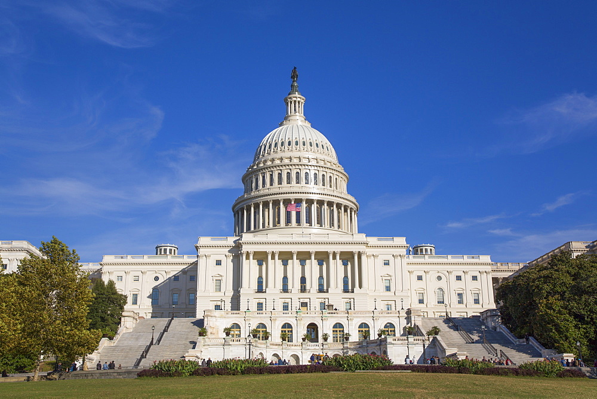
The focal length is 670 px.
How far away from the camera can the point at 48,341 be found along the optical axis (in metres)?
47.3

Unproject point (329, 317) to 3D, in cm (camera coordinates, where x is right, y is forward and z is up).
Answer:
(369, 7869, -1387)

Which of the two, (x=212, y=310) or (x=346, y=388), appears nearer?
(x=346, y=388)

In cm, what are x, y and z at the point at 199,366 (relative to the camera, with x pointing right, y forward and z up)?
(-715, 4812, -1200)

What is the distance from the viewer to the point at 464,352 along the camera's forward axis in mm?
63406

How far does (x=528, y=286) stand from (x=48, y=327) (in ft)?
150

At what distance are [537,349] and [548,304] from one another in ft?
15.0

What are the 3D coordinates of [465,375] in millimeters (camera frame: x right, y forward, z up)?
(10950, 43750, -11497)

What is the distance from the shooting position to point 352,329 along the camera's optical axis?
3091 inches

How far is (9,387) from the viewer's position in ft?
133

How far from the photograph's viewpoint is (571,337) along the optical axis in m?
59.7

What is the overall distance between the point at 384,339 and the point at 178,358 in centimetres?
2029

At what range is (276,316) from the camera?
256ft

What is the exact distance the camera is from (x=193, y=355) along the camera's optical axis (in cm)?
6056

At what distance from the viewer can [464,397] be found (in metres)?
33.0

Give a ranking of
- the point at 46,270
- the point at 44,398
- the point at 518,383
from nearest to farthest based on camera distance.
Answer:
the point at 44,398, the point at 518,383, the point at 46,270

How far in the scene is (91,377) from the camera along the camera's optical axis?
46.2 m

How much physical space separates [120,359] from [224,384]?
29.9 m

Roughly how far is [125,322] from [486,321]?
1664 inches

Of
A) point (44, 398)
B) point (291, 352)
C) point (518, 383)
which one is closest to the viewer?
point (44, 398)

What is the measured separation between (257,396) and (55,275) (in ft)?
73.1

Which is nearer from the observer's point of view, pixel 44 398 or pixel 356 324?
pixel 44 398

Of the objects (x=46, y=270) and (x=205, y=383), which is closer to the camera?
(x=205, y=383)
